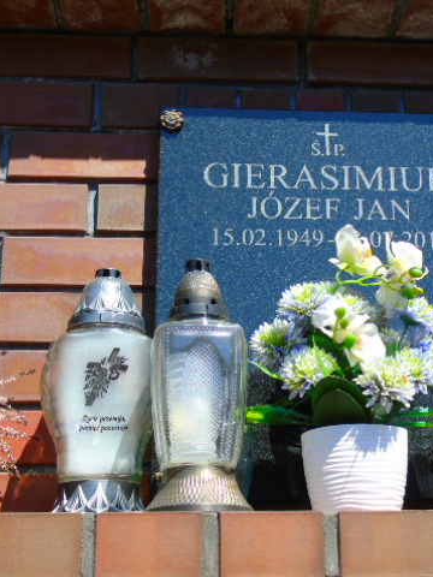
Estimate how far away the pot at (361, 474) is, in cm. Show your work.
Endpoints: (302, 462), (408, 462)
Real size ~ 12.5 cm
Size in the image = 408 - 302 = 106 px
Focal length ~ 1020 px
Depth = focal length * real size / size in the image = 1020 * 12.5 / 106 = 120.3 cm
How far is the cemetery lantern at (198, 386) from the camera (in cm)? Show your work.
Endpoints: (200, 258), (198, 511)
Real size ~ 30.3 cm
Size in the image = sqrt((200 - 198)**2 + (511 - 258)**2) = 253 px
Depth = focal length * real size / size in the image = 1020 * 30.3 / 253 = 122.2 cm
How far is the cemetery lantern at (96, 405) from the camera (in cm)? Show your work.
Endpoints: (99, 269), (103, 513)
Real size ~ 28.9 cm
Size in the image = sqrt((103 - 99)**2 + (513 - 269)**2) = 244 px
Depth = focal length * real size / size in the image = 1020 * 28.9 / 244 = 120.8 cm
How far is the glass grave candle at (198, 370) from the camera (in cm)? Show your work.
Endpoints: (204, 259), (198, 510)
Real size ~ 30.1 cm
Size in the image = sqrt((204 - 198)**2 + (510 - 259)**2) = 251 px
Depth = focal length * real size / size in the image = 1020 * 30.1 / 251 = 122.3 cm
